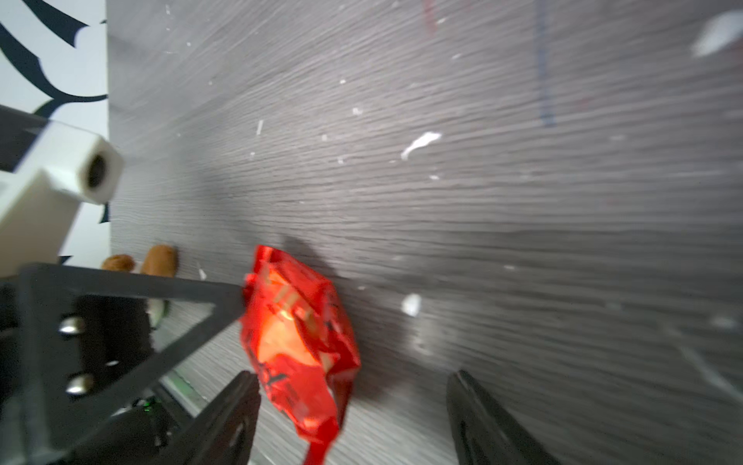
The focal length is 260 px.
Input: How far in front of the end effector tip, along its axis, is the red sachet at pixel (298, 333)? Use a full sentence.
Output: The fingertips would come level with the red sachet after a forward move of 13 millimetres.
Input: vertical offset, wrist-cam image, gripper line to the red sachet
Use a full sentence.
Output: The up/down offset of the red sachet from the tool axis, in the gripper's frame, is 9 millimetres up.
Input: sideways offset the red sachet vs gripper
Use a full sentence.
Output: To be in line with the red sachet, the fingertips should slide 25 millimetres to the left.
